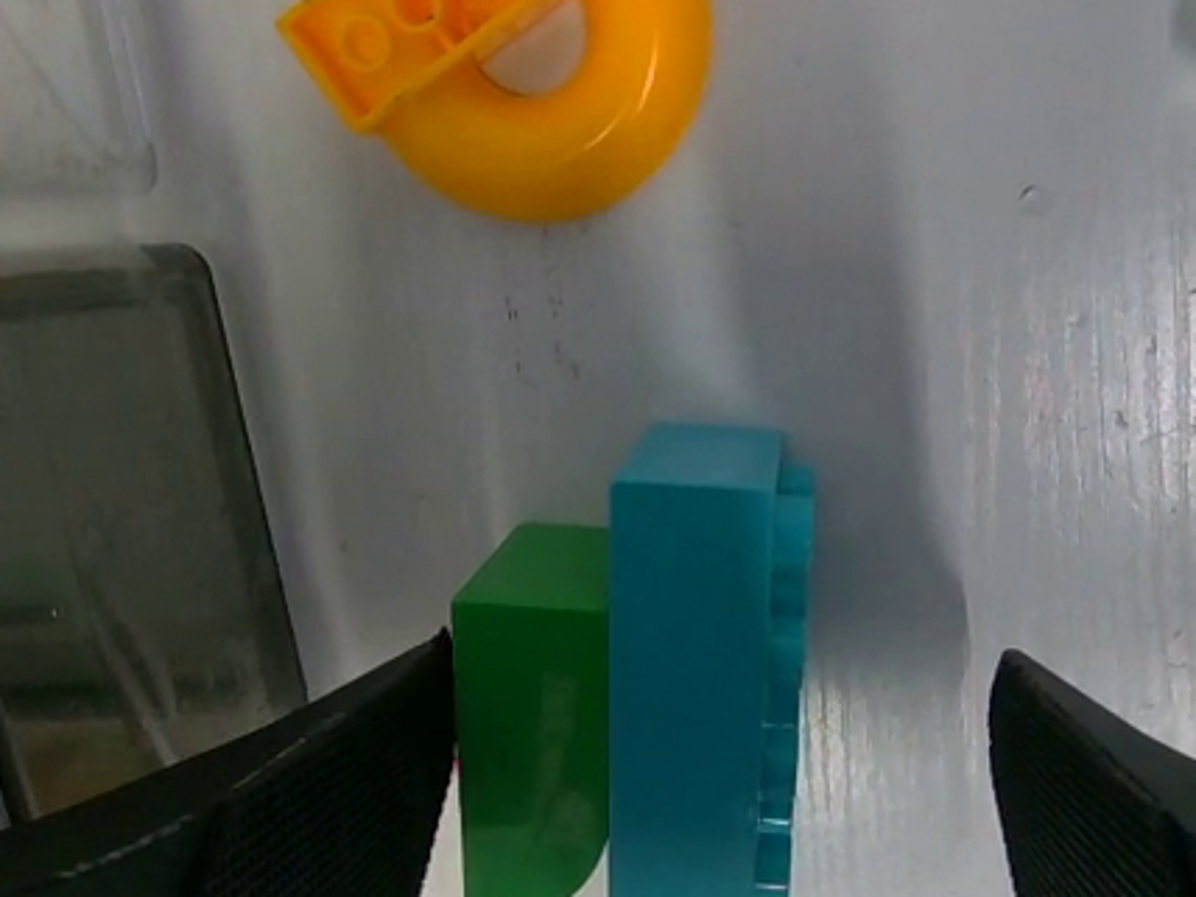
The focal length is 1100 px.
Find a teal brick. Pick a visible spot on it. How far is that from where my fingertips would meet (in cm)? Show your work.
Where the fingertips would meet: pixel (718, 670), depth ≈ 14.9 cm
Teal brick: pixel (697, 674), depth ≈ 13.0 cm
Ahead = object depth - fingertip depth = 13.0 - 14.9 = -1.9 cm
Right of the fingertips ≈ -0.2 cm
Down from the fingertips ≈ -0.2 cm
Straight-line distance = √(ahead² + right² + down²) = √((-1.9)² + (-0.2)² + (-0.2)²) = 1.9 cm
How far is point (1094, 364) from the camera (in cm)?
14.8
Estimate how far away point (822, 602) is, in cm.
16.2
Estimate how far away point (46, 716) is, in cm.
11.0
